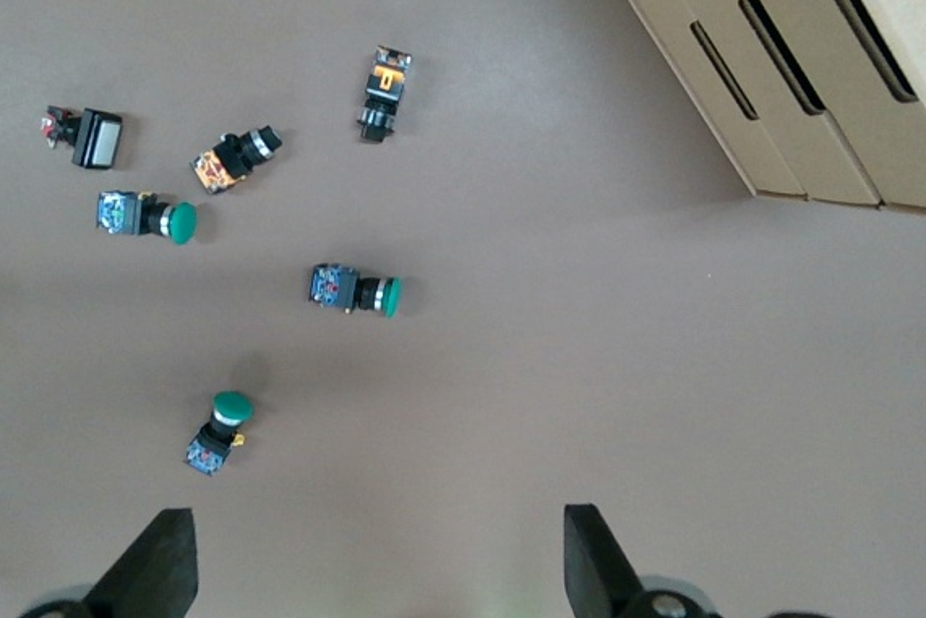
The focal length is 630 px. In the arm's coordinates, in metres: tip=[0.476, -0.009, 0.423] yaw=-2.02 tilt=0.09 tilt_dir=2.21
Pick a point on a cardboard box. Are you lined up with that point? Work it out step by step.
Cardboard box: pixel (763, 21)
Spot straight below the gripper: (424, 263)
Gap right in the image ≈ 0.216 m
Gap up in the image ≈ 0.175 m
Image right, in the arm's axes = (cos(yaw), sin(yaw)) = (cos(-2.02), sin(-2.02)) = (-0.434, -0.901)
Image up, in the arm's axes = (-sin(yaw), cos(yaw)) = (0.901, -0.434)
Move = gap right × image right + gap up × image up = 0.216 × (-0.434, -0.901) + 0.175 × (0.901, -0.434) = (0.064, -0.271) m
New position = tip + move = (0.476, -0.009) + (0.064, -0.271) = (0.540, -0.280) m
Length of the move = √(0.064² + (-0.271)²) = 0.278 m
Lined up (within 0.02 m)? 0.278 ≥ 0.02, so no
